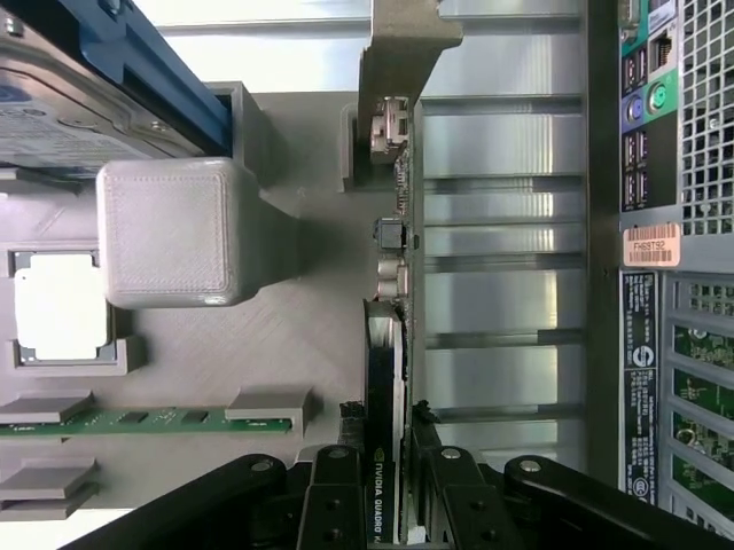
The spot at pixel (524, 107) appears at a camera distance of 23.0 cm.
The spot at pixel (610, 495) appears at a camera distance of 9.0 cm.
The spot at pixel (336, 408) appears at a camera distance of 23.1 cm.
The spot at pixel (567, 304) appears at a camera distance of 23.5 cm.
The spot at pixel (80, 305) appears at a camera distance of 20.8 cm.
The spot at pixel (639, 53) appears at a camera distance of 19.7 cm.
